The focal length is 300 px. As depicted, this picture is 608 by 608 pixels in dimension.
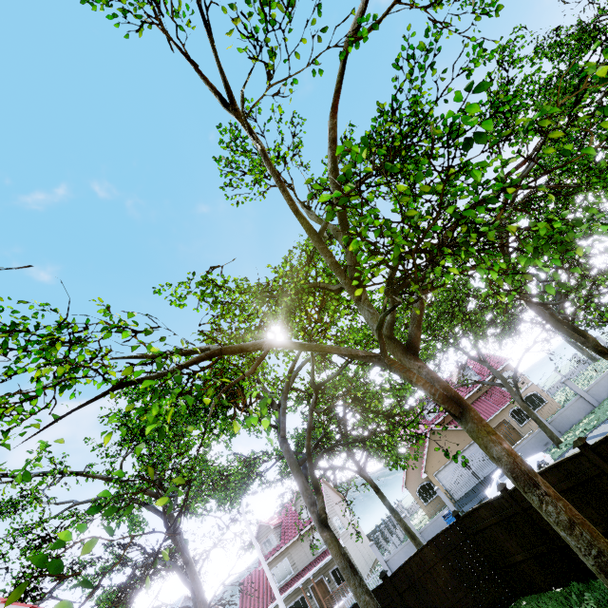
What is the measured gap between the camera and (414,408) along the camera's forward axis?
514 inches

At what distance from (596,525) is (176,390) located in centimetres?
1056

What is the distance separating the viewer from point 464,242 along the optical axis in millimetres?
3988

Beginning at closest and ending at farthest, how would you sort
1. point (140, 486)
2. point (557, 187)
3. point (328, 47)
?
point (328, 47)
point (557, 187)
point (140, 486)

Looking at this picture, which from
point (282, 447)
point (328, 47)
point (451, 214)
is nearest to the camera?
point (451, 214)

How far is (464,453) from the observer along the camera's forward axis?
27.9 metres

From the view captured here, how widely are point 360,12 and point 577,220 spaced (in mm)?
6944

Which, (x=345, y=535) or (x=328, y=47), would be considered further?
(x=345, y=535)

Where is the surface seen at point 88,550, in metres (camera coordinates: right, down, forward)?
(-1.75, 2.00, 2.47)

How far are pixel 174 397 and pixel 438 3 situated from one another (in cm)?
981

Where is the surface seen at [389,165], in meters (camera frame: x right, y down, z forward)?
(0.86, -1.41, 3.09)

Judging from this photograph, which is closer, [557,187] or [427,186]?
[427,186]

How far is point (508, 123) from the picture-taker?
1177 cm

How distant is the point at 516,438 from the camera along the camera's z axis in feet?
98.8

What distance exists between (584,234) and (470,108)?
18852 millimetres

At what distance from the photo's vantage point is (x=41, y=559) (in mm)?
2152

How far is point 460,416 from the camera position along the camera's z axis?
601cm

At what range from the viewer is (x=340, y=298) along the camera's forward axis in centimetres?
962

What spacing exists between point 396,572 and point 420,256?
11441mm

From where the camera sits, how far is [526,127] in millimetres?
3068

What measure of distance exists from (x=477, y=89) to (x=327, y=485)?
40070mm

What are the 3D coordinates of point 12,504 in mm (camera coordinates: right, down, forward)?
(-24125, 16647, 25188)

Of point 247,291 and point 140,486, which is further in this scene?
point 140,486
